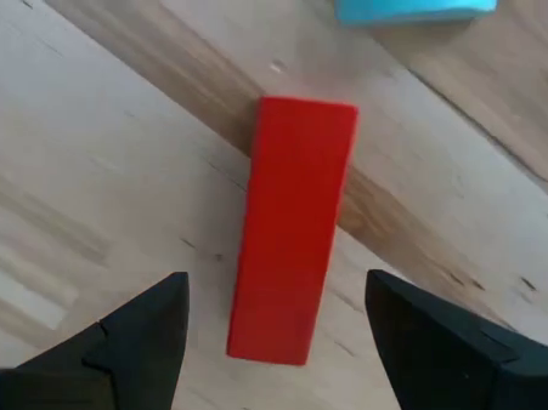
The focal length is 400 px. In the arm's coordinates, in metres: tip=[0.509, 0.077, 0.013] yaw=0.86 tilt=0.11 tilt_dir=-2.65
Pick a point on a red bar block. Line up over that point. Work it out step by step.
Red bar block: at (292, 231)
Where the gripper would land: (282, 285)
Gap right in the image ≈ 0.002 m
Gap up in the image ≈ 0.016 m
Image right, in the arm's axes = (cos(yaw), sin(yaw)) = (cos(0.86), sin(0.86)) = (0.652, 0.758)
Image up, in the arm's axes = (-sin(yaw), cos(yaw)) = (-0.758, 0.652)
Move = gap right * image right + gap up * image up = 0.002 * (0.652, 0.758) + 0.016 * (-0.758, 0.652) = (-0.011, 0.012) m
Target = tip + move = (0.509, 0.077) + (-0.011, 0.012) = (0.498, 0.089) m
Length of the move = sqrt((-0.011)^2 + 0.012^2) = 0.016 m
Lined up before moving (within 0.02 m)? 0.016 < 0.02, so yes
